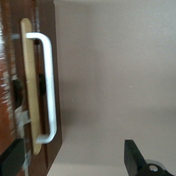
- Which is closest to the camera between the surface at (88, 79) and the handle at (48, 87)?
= handle at (48, 87)
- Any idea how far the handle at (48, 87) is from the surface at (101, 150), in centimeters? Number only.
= 25.9
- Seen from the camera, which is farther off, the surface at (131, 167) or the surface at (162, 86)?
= surface at (162, 86)
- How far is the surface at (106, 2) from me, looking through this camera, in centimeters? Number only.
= 36.8
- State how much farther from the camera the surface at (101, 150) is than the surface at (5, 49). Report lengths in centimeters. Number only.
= 24.1
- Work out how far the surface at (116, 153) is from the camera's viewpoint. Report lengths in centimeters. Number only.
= 43.3
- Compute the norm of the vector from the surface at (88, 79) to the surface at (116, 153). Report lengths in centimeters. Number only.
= 20.1
